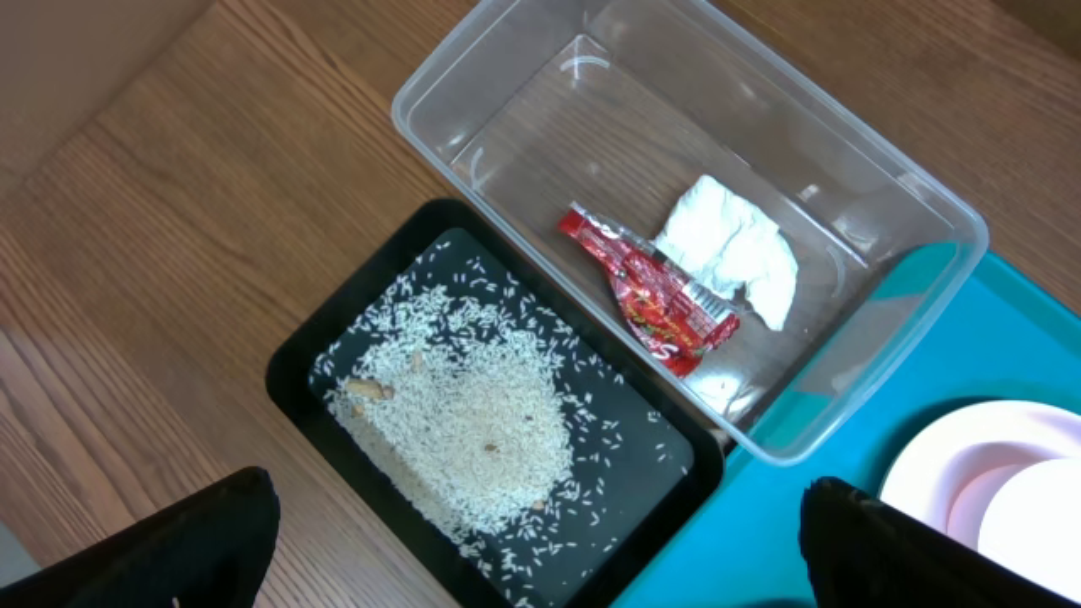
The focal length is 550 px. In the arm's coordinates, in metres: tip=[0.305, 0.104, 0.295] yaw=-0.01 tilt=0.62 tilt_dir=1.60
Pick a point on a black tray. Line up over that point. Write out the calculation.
Black tray: pixel (306, 362)
Spot straight below the gripper: (553, 424)
Gap right in the picture ≈ -0.183 m
Gap up in the picture ≈ 0.043 m
Picture right, in the arm's axes = (cos(yaw), sin(yaw)) = (cos(-0.01), sin(-0.01)) = (1.000, -0.010)
Picture up, in the arm's axes = (-sin(yaw), cos(yaw)) = (0.010, 1.000)
Move = gap right × picture right + gap up × picture up = -0.183 × (1.000, -0.010) + 0.043 × (0.010, 1.000) = (-0.183, 0.045) m
Goal = tip + move = (0.305, 0.104) + (-0.183, 0.045) = (0.122, 0.149) m
Distance to move = √((-0.183)² + 0.045²) = 0.188 m
Lined up already (within 0.02 m)? 0.188 ≥ 0.02, so no
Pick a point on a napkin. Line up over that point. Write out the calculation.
Napkin: pixel (730, 250)
Spot straight below the gripper: (553, 424)
Gap right in the picture ≈ 0.119 m
Gap up in the picture ≈ 0.116 m
Picture right, in the arm's axes = (cos(yaw), sin(yaw)) = (cos(-0.01), sin(-0.01)) = (1.000, -0.010)
Picture up, in the arm's axes = (-sin(yaw), cos(yaw)) = (0.010, 1.000)
Move = gap right × picture right + gap up × picture up = 0.119 × (1.000, -0.010) + 0.116 × (0.010, 1.000) = (0.120, 0.115) m
Goal = tip + move = (0.305, 0.104) + (0.120, 0.115) = (0.425, 0.219) m
Distance to move = √(0.120² + 0.115²) = 0.166 m
Lined up already (within 0.02 m)? 0.166 ≥ 0.02, so no
